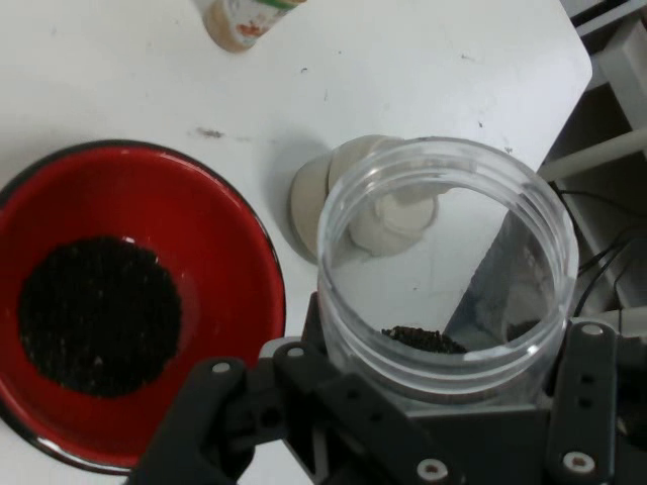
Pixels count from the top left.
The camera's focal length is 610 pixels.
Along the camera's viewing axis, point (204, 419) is 11.7 cm out.
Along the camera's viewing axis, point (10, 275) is 28.5 cm out.
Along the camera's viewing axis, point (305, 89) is 46.2 cm out.
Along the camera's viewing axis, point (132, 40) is 37.5 cm out.
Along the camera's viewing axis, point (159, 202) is 32.5 cm out.
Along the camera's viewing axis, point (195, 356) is 33.7 cm out.
